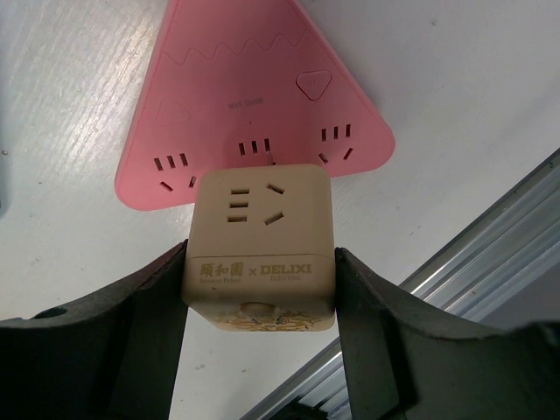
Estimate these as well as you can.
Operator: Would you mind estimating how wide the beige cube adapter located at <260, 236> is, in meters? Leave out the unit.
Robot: 0.054
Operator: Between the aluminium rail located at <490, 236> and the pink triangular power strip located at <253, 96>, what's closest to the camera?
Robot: pink triangular power strip
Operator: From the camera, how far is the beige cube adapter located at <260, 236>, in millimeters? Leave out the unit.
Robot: 124
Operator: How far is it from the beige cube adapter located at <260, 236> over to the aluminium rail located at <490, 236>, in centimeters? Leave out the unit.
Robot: 22.7
